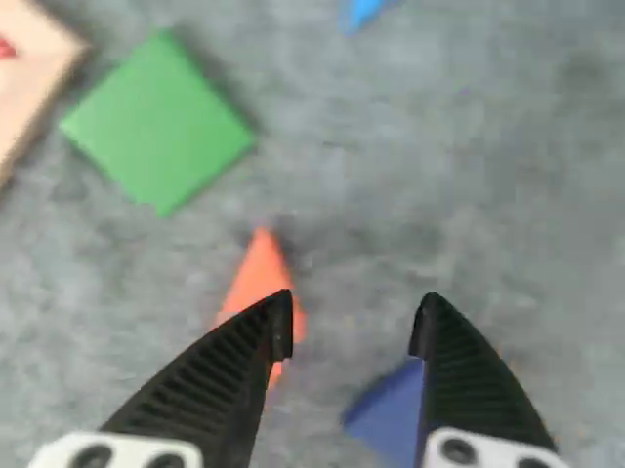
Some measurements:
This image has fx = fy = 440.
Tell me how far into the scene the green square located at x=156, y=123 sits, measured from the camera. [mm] It's 115 millimetres away.
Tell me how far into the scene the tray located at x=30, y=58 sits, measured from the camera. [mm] It's 110 millimetres away.
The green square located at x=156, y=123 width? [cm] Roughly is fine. About 4 centimetres.
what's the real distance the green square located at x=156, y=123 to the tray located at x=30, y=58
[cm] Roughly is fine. approx 3 centimetres
